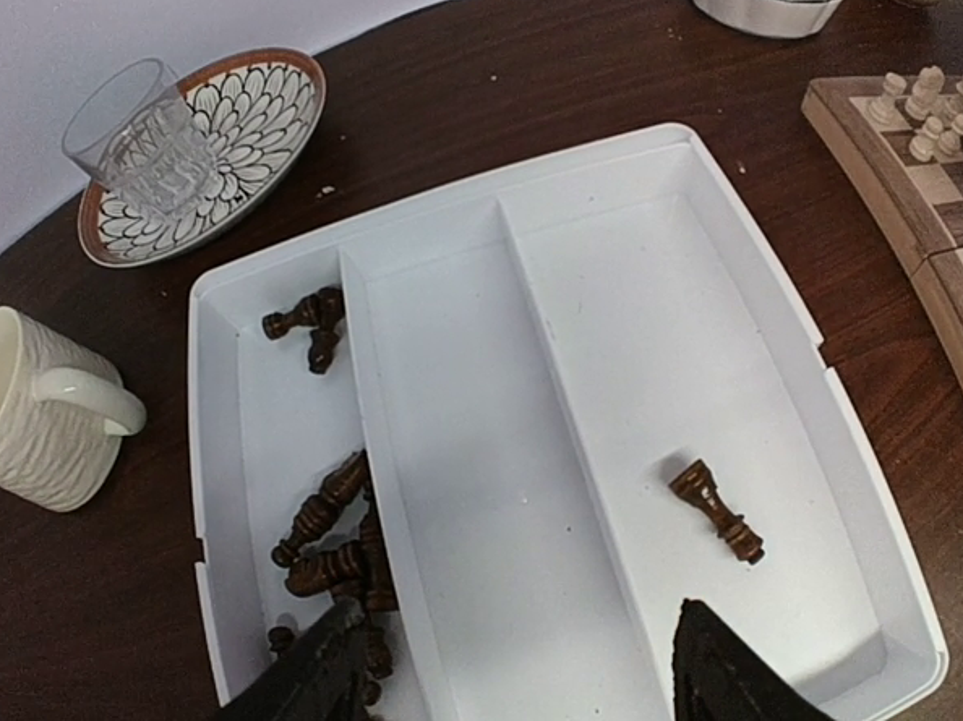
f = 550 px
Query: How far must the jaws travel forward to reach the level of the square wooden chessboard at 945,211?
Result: About 7.3 inches.
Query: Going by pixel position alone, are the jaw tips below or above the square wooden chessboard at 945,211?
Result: Below.
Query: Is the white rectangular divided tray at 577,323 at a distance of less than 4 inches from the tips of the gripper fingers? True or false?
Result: False.
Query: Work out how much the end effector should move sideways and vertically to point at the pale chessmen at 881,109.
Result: 8.7 inches right, then 4.4 inches up.
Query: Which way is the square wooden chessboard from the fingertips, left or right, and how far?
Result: 9.4 inches right.
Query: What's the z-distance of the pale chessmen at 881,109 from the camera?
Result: About 10.3 inches.
